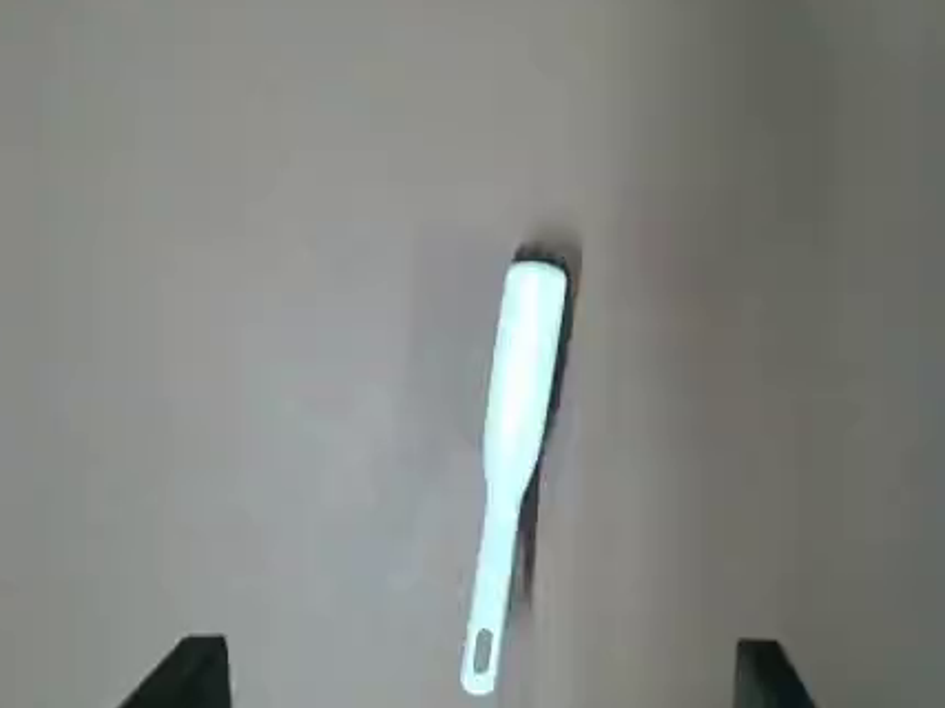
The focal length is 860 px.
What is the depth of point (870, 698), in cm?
62.7
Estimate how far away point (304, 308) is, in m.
0.597
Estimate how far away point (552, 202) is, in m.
0.584
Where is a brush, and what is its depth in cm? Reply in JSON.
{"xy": [512, 430], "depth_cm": 55.8}
